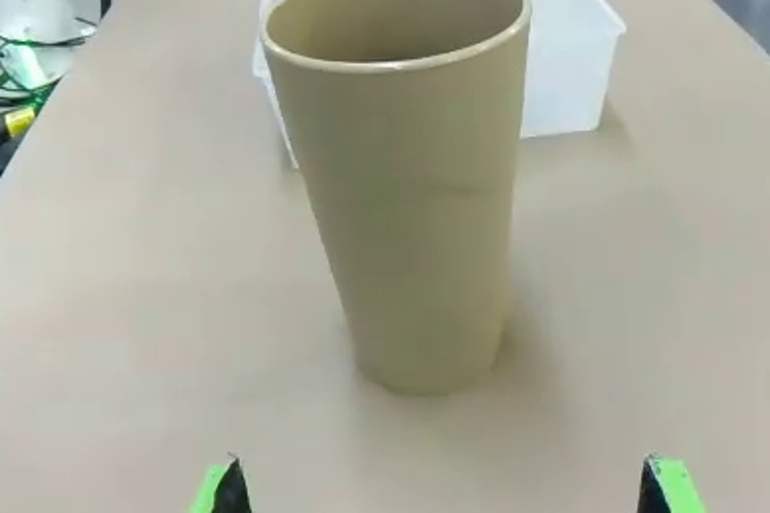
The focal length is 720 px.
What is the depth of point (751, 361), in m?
0.307
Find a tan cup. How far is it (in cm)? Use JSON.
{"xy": [377, 129], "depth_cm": 20.4}
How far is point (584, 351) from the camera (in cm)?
31.8
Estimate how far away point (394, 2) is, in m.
0.251
